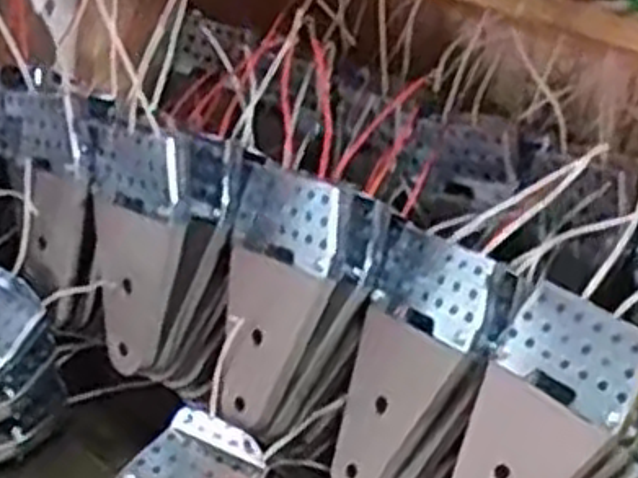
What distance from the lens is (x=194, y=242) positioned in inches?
21.47

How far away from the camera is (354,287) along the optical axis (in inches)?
20.96

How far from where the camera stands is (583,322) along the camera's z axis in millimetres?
472

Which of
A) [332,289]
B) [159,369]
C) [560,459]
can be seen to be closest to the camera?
[560,459]

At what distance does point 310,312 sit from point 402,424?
71 mm

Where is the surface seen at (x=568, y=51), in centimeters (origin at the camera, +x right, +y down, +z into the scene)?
(14.2, -10.7, 61.5)

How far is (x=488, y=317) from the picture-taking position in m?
0.498

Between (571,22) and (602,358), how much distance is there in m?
0.152

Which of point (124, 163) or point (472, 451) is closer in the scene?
point (472, 451)

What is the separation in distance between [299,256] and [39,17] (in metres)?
0.263

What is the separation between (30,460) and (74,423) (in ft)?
0.116

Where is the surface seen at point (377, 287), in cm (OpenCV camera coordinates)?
(3.0, 2.5, 53.8)

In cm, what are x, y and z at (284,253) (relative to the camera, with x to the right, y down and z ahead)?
(-1.7, 0.7, 53.0)

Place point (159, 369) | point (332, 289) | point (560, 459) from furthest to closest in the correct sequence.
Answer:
point (159, 369), point (332, 289), point (560, 459)

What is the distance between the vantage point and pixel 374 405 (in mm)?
520

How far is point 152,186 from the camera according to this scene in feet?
1.780

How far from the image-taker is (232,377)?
0.543 meters

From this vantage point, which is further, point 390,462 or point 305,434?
point 305,434

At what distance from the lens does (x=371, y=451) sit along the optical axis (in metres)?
0.515

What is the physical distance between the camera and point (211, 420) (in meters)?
0.550

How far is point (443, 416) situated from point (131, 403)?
215 mm

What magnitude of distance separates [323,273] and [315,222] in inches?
0.99
